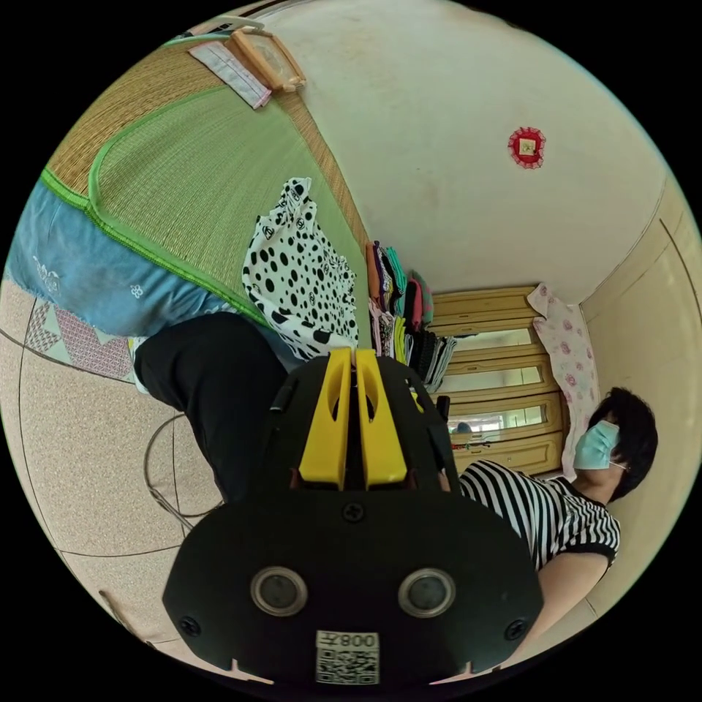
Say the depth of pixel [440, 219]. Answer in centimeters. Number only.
179.8
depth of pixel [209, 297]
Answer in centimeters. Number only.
41.7
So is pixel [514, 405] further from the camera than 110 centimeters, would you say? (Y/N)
Y
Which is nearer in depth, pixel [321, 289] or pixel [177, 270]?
pixel [177, 270]
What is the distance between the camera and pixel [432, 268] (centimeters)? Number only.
264.2
